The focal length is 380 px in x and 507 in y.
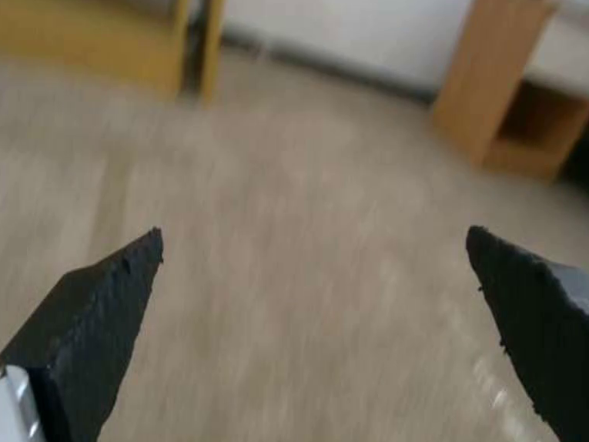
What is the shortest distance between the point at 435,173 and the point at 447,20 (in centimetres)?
71.5

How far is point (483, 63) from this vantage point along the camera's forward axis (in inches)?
51.73

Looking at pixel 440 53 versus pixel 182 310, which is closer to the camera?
pixel 182 310

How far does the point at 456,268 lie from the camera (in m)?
0.835

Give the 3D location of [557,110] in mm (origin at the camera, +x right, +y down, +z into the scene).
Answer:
(956, -301, 1394)

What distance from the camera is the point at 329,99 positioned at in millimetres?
1384

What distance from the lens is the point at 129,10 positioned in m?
1.036

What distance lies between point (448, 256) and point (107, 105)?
2.658 feet

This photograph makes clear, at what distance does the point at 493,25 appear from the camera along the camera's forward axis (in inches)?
50.71

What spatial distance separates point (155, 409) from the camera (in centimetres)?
40.4

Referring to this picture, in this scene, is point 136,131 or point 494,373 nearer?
point 494,373

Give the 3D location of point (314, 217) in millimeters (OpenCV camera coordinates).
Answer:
(42, -5, 789)

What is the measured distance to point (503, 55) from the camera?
1243mm

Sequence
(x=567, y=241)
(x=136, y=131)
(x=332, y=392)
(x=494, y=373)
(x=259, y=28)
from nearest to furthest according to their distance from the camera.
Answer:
1. (x=332, y=392)
2. (x=494, y=373)
3. (x=136, y=131)
4. (x=567, y=241)
5. (x=259, y=28)

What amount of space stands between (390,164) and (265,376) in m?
0.776

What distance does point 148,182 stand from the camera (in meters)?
0.692

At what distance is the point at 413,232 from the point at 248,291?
0.468m

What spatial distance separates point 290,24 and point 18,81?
956 mm

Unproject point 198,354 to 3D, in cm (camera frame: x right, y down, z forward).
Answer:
(-12.3, 12.8, 47.2)

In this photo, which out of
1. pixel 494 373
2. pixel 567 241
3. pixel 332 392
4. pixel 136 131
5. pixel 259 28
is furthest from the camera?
pixel 259 28

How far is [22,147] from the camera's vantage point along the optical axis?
0.640 meters

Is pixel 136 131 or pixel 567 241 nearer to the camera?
pixel 136 131

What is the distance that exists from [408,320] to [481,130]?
2.810 ft
